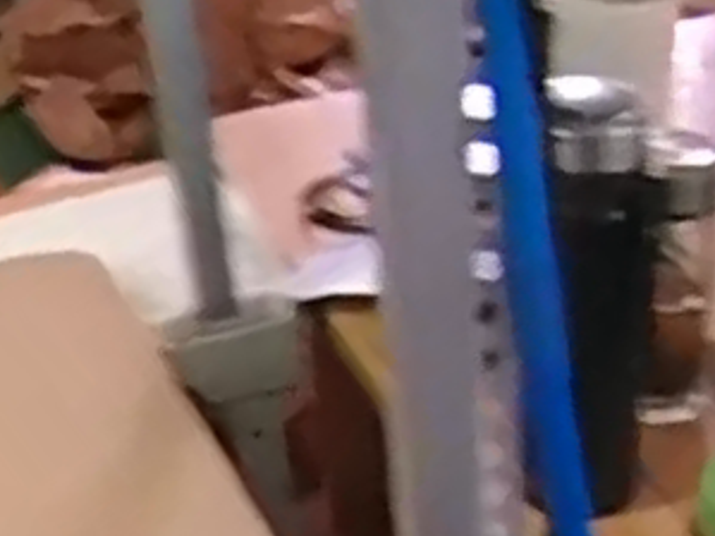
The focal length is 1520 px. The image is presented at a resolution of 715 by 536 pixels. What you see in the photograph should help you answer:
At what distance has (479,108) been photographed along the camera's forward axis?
1.940 feet

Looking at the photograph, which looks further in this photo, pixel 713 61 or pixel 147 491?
pixel 713 61

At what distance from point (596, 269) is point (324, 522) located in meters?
0.35

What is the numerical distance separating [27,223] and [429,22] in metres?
0.68

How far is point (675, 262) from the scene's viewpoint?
0.97m

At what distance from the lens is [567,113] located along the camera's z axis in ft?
2.58

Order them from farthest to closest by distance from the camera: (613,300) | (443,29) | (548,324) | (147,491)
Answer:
(613,300) > (147,491) > (548,324) > (443,29)

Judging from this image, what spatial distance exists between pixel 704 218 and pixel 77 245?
1.560ft

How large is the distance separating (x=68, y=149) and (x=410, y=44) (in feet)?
6.41

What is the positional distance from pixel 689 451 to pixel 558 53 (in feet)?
1.25

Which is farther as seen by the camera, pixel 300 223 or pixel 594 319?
pixel 300 223

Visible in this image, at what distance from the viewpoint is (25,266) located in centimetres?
114.2

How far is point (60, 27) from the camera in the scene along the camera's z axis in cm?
272.3

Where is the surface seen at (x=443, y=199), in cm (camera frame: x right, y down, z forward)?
(3.4, -2.7, 60.9)

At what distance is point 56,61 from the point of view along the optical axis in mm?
2620

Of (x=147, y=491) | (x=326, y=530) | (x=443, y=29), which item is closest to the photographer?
(x=443, y=29)

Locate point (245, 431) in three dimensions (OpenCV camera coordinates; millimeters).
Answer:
(-80, 118, 1099)

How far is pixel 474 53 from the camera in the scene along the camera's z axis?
57.6 centimetres

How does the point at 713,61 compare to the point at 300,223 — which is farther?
the point at 713,61

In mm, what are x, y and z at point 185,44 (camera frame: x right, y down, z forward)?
(-102, -134, 939)

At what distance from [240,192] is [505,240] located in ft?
1.86

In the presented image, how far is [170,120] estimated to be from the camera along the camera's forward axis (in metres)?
0.97

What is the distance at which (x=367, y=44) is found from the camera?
1.909 ft
